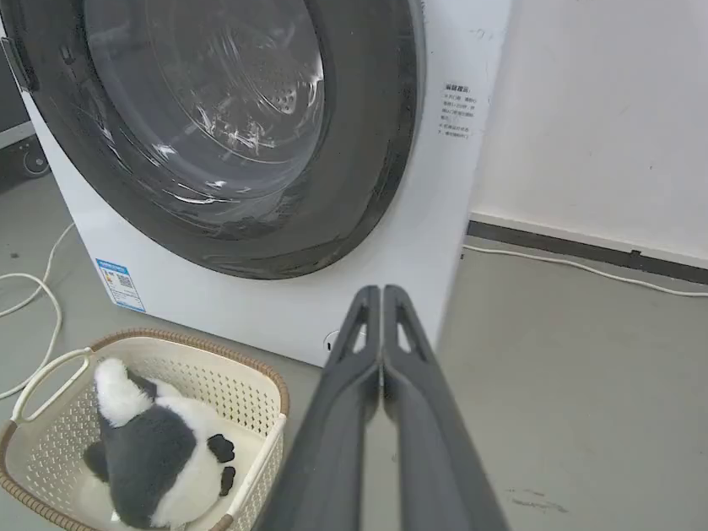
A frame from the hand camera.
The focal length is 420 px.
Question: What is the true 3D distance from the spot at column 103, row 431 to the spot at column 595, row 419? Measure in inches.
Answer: My estimate is 28.5 inches.

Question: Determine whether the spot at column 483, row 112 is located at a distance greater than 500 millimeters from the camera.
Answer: no

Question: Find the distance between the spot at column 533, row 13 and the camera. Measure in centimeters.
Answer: It's about 73.4 centimeters away.

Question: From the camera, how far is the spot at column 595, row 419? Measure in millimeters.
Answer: It's roughly 648 millimeters from the lens.

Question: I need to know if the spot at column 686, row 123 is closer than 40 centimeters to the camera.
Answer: no

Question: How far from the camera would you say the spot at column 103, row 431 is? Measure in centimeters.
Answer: It's roughly 52.2 centimeters from the lens.

